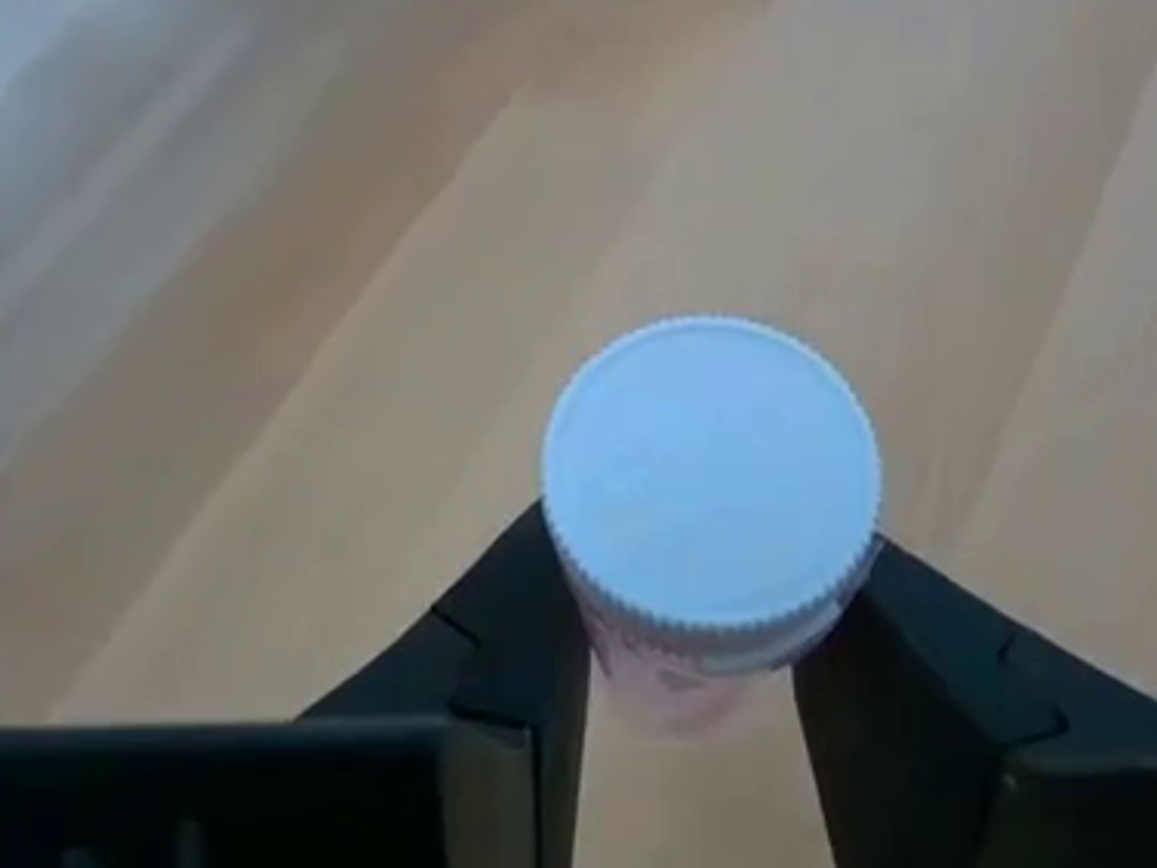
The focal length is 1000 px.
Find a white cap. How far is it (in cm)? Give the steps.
Position in the image: (709, 444)
Endpoints: (710, 318), (710, 669)
Size in the image = 669 - 318 = 351 px
Real size ≈ 2.9 cm
Depth = focal length × real size / size in the image = 1000 × 2.9 / 351 = 8.3 cm
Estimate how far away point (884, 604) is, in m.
0.078
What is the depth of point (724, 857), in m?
0.166
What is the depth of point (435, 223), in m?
0.239
